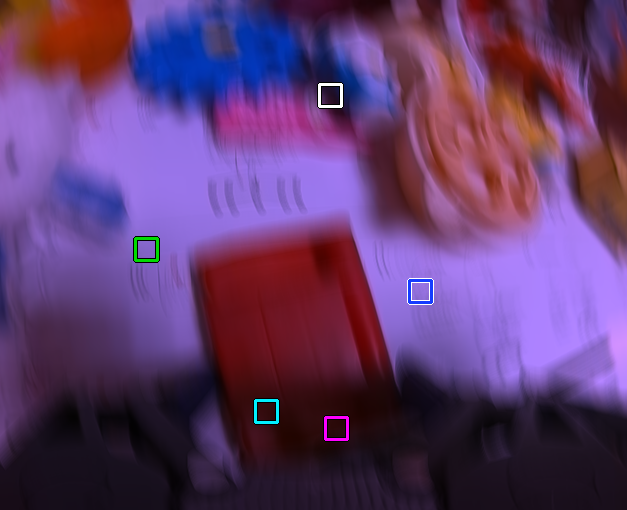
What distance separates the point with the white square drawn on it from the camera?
It's 214 millimeters away.

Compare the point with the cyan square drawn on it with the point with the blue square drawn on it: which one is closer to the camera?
That's the point with the cyan square drawn on it.

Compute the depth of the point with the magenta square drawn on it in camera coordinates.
134 millimeters.

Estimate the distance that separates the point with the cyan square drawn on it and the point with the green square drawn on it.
Just about 101 millimeters.

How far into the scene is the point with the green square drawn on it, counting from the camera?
I'd say 167 millimeters.

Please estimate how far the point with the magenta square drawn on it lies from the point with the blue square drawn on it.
99 millimeters or so.

